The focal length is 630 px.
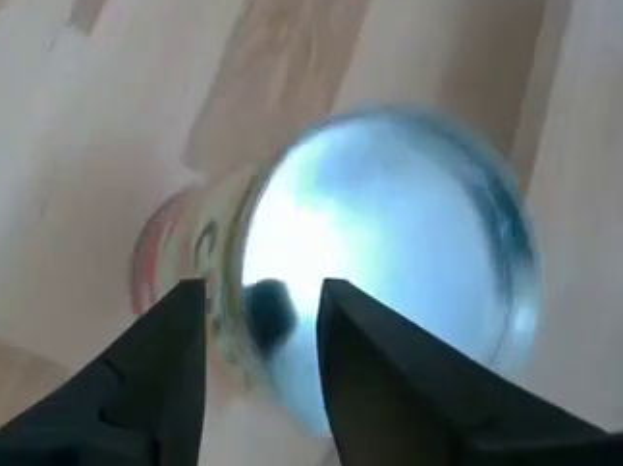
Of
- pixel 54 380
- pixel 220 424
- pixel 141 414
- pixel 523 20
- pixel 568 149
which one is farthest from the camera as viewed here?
pixel 523 20

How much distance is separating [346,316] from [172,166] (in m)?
0.128

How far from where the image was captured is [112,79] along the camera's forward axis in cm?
19.7

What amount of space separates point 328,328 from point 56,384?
118 mm

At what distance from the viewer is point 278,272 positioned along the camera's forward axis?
118mm

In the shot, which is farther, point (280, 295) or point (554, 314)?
point (554, 314)

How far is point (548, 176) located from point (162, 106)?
13.1cm

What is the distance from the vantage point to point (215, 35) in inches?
8.50

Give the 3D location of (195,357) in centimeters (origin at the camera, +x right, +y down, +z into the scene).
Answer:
(-1.5, 1.6, 7.9)

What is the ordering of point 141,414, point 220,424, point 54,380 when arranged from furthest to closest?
point 220,424, point 54,380, point 141,414

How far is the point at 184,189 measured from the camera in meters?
0.206

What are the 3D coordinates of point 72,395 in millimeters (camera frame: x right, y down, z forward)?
(-25, 17, 62)

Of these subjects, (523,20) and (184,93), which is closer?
(184,93)

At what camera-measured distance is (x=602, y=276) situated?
0.756 ft

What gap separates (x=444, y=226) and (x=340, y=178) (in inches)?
0.99

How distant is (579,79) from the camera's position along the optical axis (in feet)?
0.767

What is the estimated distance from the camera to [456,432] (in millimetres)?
64

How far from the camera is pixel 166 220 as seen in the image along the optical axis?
0.610 ft

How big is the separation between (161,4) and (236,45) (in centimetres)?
3.0

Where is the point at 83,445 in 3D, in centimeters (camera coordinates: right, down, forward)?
(-1.3, 1.2, 3.4)

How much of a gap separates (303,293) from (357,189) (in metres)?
0.023

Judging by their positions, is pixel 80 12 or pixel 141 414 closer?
pixel 141 414

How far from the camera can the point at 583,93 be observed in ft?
0.768
